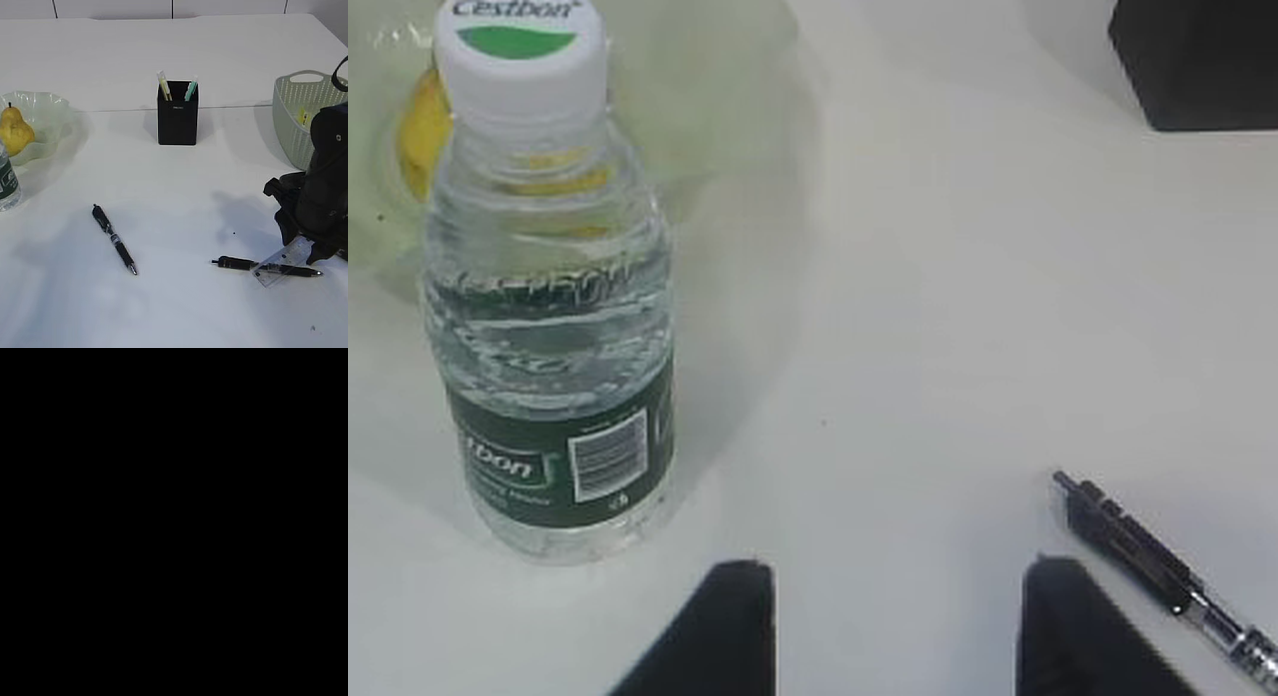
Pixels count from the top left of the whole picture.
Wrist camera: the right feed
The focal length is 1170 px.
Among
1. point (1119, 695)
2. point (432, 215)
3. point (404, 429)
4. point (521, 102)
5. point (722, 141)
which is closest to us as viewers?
point (1119, 695)

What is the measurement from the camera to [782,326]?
0.417 metres

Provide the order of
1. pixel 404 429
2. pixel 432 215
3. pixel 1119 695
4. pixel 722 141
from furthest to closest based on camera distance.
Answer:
pixel 722 141, pixel 404 429, pixel 432 215, pixel 1119 695

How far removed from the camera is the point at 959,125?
1.611 feet

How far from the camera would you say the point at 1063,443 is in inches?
15.60

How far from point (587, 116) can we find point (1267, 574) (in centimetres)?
26.0

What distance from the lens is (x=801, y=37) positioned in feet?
1.700

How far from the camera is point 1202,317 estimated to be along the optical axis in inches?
17.21

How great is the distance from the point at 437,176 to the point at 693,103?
211 millimetres

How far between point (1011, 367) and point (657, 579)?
14.5cm

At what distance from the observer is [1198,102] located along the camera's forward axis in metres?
0.487

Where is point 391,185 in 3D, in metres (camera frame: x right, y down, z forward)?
(-0.151, -0.059, 0.434)

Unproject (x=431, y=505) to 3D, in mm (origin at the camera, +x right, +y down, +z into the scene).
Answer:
(-115, 47, 363)

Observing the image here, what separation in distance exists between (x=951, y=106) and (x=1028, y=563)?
216 millimetres

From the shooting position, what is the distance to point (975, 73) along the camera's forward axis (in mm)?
514

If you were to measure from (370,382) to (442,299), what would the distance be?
0.139m

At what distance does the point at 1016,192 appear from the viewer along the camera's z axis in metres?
0.470

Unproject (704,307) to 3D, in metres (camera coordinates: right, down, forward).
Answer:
(-0.038, -0.014, 0.420)

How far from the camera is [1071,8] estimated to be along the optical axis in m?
0.548

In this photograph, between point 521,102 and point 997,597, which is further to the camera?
point 997,597

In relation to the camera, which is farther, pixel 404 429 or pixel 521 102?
pixel 404 429

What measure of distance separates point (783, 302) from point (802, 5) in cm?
17.5
